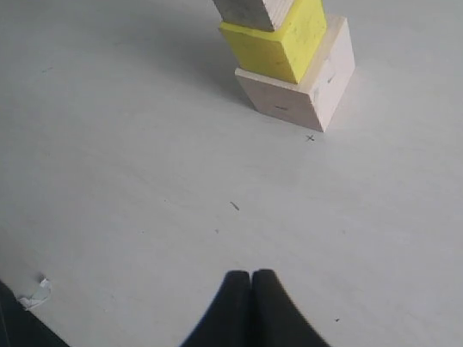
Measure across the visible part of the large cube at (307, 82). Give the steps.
Physical size ≈ 10.9 cm
Opposite edges: (259, 111), (352, 57)
Size in the image = √((352 - 259)² + (111 - 57)²) = 108 px
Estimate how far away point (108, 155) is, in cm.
53.6
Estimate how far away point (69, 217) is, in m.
0.53
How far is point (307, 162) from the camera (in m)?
0.44
